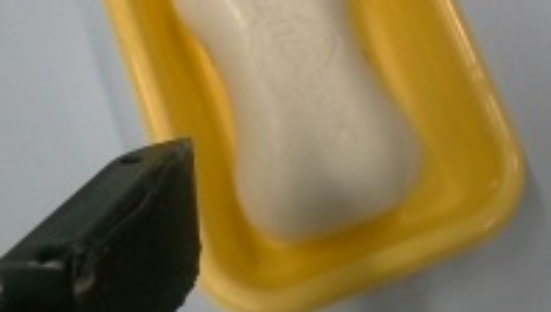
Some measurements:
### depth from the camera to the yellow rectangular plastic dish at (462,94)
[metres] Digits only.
0.17

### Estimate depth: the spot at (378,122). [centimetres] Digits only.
16

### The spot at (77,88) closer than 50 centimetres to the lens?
yes

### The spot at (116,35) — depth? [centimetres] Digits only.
18

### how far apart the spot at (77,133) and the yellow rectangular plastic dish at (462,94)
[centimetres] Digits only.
12

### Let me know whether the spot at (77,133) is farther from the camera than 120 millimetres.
yes

